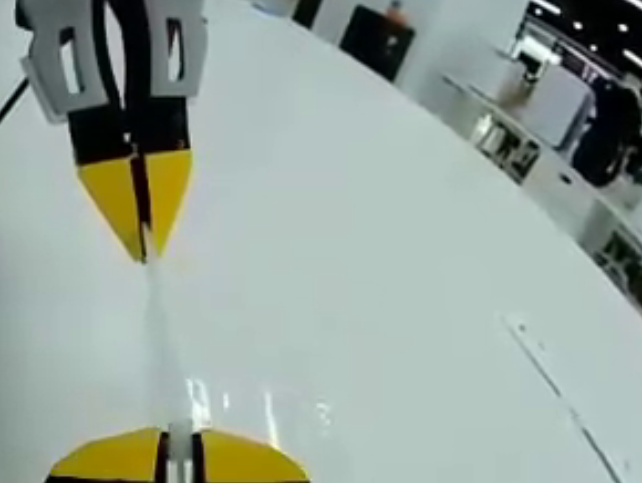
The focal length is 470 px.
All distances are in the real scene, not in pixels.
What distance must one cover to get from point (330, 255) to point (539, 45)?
5.986 meters

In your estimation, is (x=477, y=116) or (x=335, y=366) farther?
(x=477, y=116)

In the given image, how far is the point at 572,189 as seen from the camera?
2.117 metres

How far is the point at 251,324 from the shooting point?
0.344 meters

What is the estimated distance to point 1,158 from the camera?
341 millimetres

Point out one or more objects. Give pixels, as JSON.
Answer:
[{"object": "bag", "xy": [160, 346]}, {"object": "thin strip", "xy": [572, 413]}]

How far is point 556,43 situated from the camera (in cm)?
493.8

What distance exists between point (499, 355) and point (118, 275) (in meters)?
0.396

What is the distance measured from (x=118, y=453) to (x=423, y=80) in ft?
9.573

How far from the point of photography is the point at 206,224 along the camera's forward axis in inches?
16.27

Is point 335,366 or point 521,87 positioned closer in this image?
point 335,366

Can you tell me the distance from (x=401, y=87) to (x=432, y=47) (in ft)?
1.051

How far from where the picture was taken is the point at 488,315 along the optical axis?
1.752ft

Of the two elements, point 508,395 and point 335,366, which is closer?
point 335,366

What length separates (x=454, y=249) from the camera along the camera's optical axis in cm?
63.5

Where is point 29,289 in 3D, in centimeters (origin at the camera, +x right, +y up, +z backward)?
(-18.8, -3.5, -26.3)

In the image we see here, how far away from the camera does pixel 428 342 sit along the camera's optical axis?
1.428 feet

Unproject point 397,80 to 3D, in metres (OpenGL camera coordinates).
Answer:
(0.508, 0.950, -2.735)
